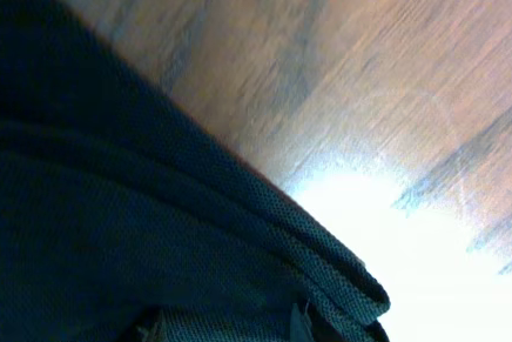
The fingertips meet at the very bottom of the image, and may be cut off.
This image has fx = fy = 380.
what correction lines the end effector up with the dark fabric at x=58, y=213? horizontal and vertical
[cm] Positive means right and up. -3.7, +3.2
